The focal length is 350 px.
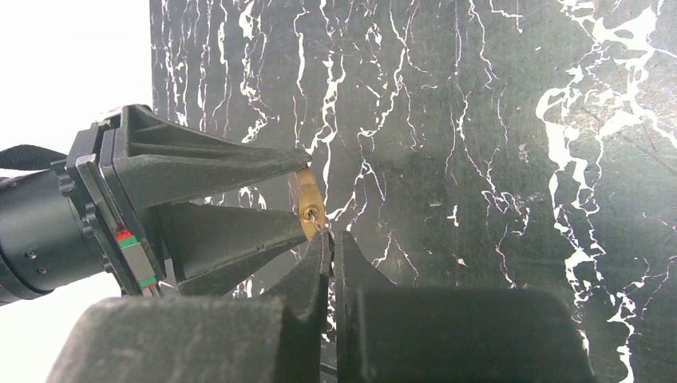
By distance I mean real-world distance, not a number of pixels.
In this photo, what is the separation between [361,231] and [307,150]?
0.102m

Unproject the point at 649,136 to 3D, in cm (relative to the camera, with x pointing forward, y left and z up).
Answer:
(19.1, -17.3, 3.3)

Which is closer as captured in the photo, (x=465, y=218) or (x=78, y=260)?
(x=78, y=260)

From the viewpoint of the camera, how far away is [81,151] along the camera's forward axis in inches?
5.76

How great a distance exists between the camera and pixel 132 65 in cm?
60.5

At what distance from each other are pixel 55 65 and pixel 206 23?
26.4 cm

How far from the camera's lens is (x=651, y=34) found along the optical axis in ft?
0.619

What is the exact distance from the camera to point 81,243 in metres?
0.152

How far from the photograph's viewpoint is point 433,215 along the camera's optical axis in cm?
27.2

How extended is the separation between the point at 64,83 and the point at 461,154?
603mm

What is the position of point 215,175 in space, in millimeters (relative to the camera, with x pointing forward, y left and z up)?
(147, 52, 8)

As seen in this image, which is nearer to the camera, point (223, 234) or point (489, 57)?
point (223, 234)

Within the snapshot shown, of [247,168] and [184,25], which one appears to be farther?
[184,25]

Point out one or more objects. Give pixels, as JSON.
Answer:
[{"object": "thin silvery blade", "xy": [318, 224]}]

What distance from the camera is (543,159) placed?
22.3cm

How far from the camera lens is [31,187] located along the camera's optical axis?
0.496 feet

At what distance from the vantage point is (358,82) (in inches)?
12.29

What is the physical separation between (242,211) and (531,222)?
0.608 ft
